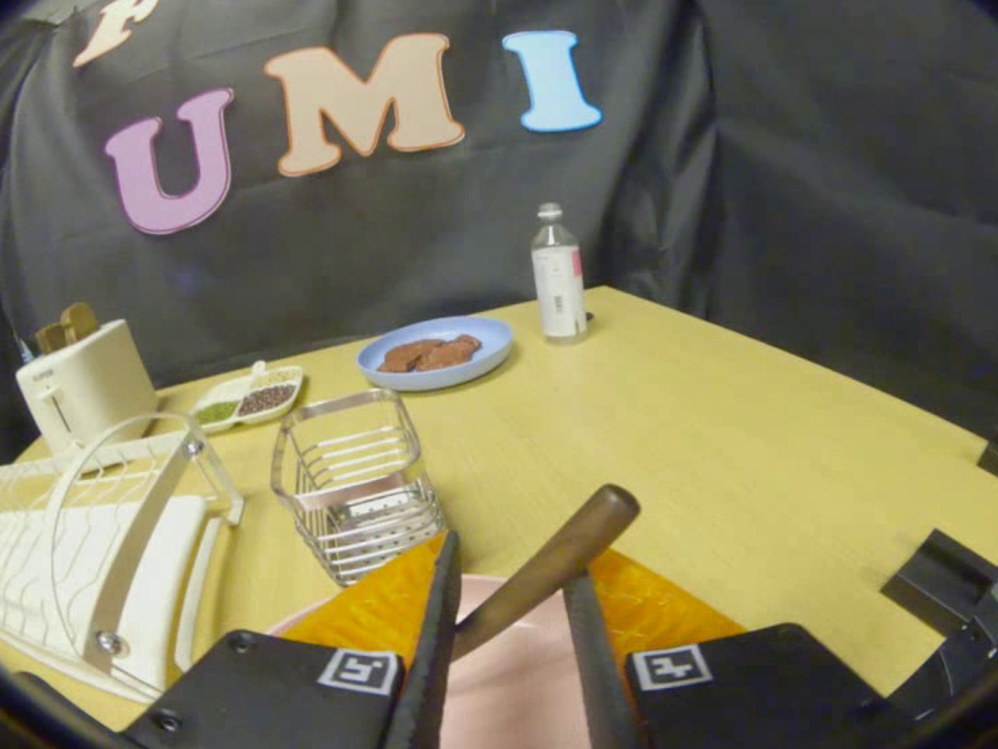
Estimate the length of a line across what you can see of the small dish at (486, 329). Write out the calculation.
Actual size ≈ 20.5 cm
Opposite edges: (362, 372), (512, 335)
Size in pixels = √((512 - 362)² + (372 - 335)²) = 154 px
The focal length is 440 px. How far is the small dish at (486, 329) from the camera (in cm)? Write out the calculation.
Distance = focal length · actual size / size in pixels = 440 · 20.5 / 154 = 58.6 cm
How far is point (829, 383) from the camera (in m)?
0.38
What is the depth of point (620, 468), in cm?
32.2
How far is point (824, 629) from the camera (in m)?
0.14
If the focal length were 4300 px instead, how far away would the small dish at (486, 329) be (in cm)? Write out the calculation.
Distance = focal length · actual size / size in pixels = 4300 · 20.5 / 154 = 572.4 cm
